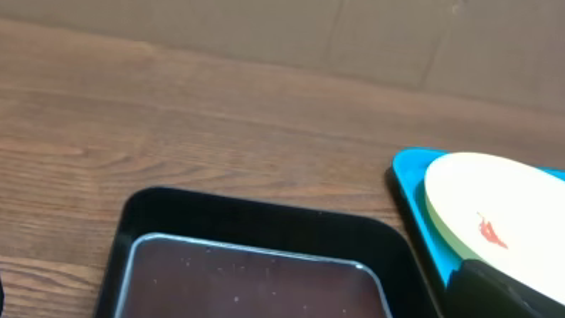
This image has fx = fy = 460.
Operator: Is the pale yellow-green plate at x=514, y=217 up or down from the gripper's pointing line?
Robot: Down
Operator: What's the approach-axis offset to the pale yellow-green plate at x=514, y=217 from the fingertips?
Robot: 0.261 metres
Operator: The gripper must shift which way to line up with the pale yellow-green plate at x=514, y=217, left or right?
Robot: Right
